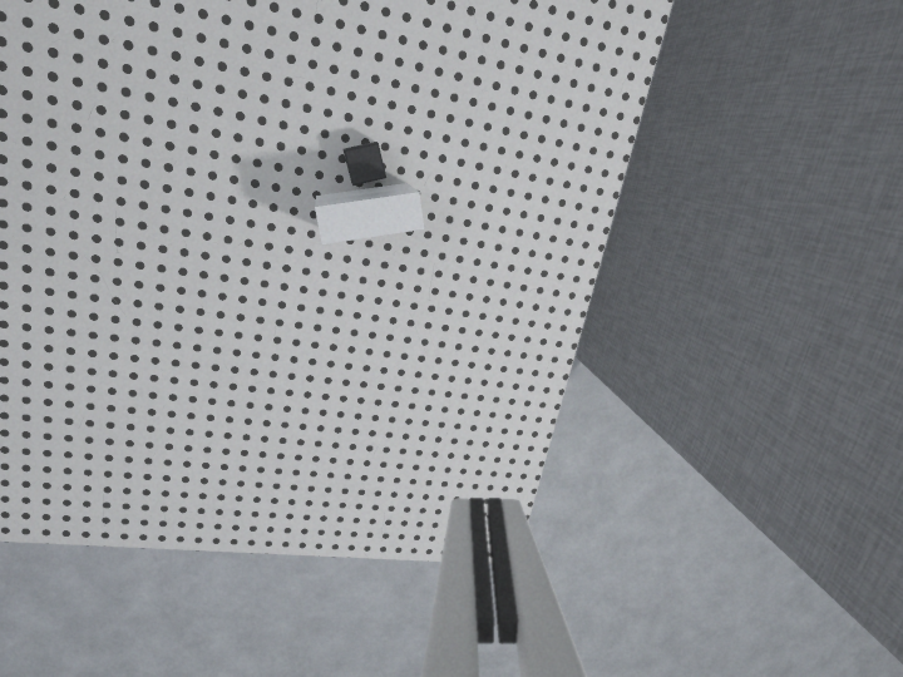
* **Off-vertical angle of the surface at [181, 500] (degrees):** 90
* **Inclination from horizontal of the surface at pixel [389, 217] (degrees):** 0
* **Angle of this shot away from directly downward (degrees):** 22
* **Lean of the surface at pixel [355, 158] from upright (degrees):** 89
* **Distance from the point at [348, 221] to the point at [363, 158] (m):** 0.051
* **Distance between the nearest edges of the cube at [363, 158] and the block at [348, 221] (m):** 0.005
